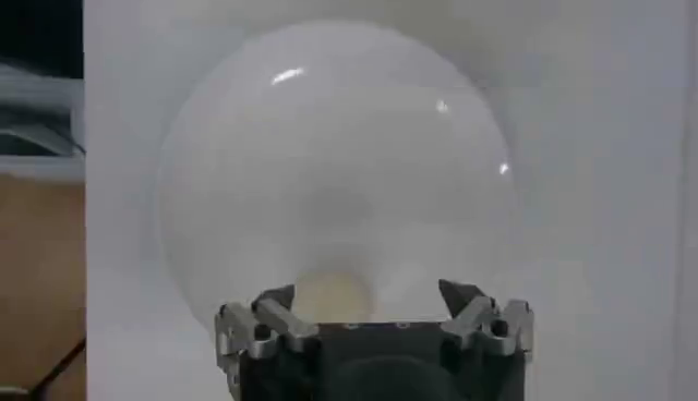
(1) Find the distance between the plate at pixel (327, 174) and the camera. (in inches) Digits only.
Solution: 12.8
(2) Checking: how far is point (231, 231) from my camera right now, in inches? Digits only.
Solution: 12.3
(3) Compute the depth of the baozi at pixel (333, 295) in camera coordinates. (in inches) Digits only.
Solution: 12.9
